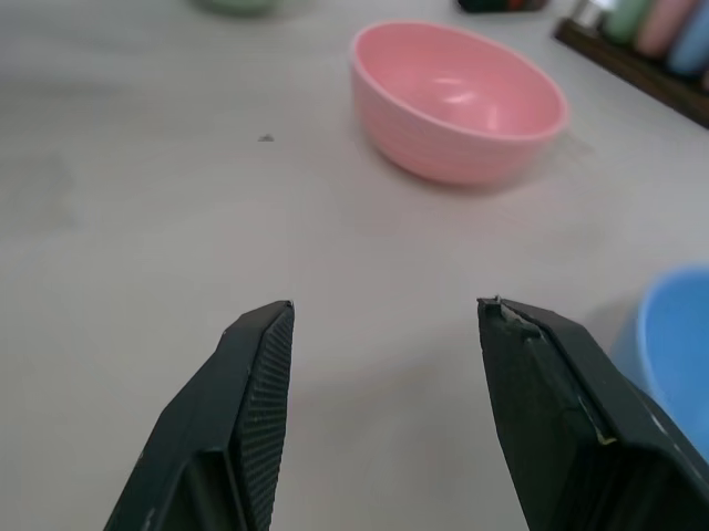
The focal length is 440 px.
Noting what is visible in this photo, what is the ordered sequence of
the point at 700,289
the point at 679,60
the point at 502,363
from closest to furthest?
the point at 502,363, the point at 700,289, the point at 679,60

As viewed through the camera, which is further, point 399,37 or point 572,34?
point 572,34

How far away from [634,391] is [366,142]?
0.256m

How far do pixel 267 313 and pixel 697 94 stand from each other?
20.55 inches

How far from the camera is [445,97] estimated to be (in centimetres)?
32.9

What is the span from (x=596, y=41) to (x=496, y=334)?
520 mm

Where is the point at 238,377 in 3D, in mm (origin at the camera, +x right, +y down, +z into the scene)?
(-17, 17, 68)

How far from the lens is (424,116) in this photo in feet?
0.723

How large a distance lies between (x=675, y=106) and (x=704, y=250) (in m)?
0.224

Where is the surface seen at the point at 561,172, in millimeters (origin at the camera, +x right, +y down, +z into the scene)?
(159, -70, 323)

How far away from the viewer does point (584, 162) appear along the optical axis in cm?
33.8

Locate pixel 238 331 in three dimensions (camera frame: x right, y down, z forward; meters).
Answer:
(-0.020, 0.012, 0.079)

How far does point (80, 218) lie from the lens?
21.1 centimetres

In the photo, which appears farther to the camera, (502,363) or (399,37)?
(399,37)

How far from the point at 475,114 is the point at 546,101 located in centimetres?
5.3

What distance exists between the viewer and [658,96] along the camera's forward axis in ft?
1.459

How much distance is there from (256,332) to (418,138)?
7.11 inches

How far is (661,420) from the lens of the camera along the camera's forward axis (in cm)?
5.8

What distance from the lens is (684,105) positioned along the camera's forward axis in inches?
16.95

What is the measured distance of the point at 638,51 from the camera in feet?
1.487

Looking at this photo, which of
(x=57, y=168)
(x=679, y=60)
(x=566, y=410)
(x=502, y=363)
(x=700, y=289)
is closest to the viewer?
(x=566, y=410)

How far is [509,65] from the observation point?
11.76 inches
